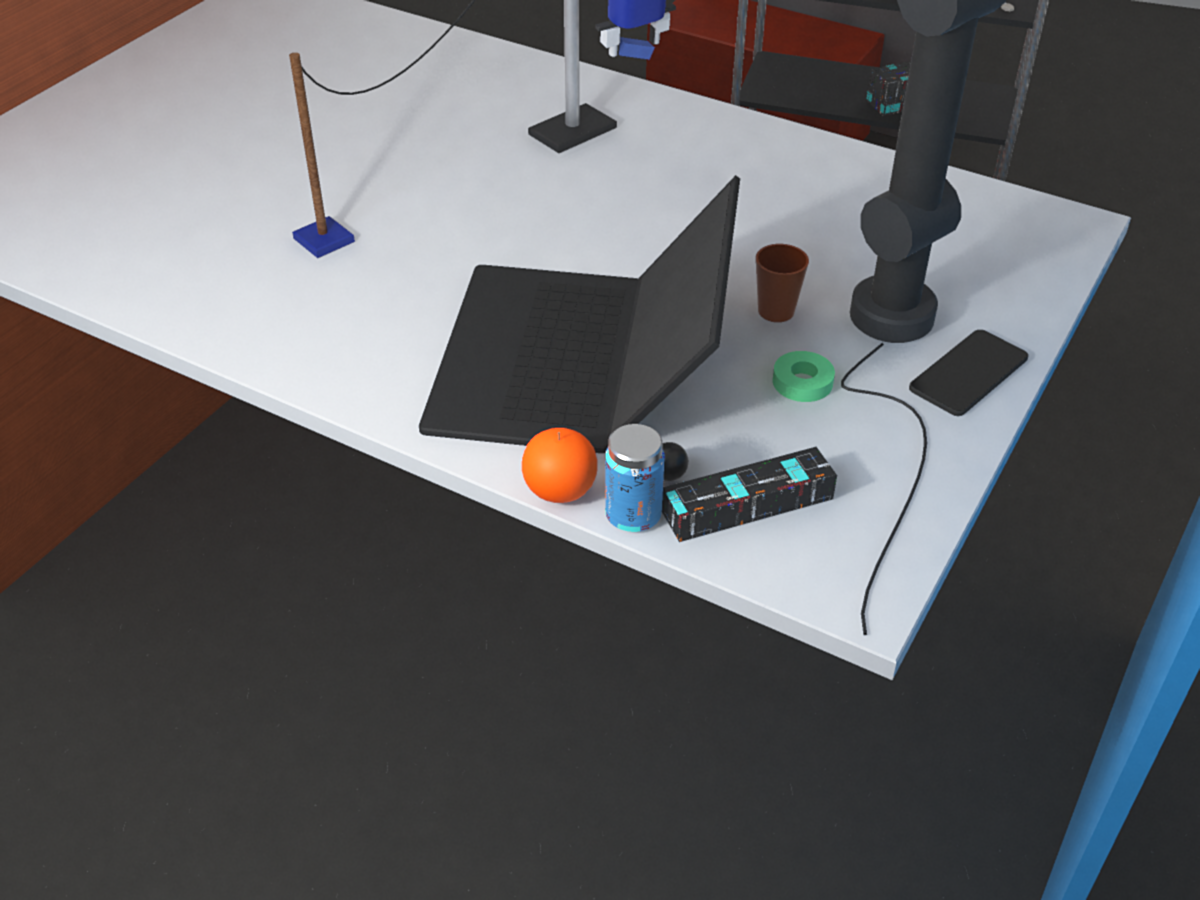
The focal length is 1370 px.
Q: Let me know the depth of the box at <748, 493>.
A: 1.4 metres
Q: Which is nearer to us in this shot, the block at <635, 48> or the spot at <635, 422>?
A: The spot at <635, 422>
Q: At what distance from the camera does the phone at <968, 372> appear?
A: 1.6 metres
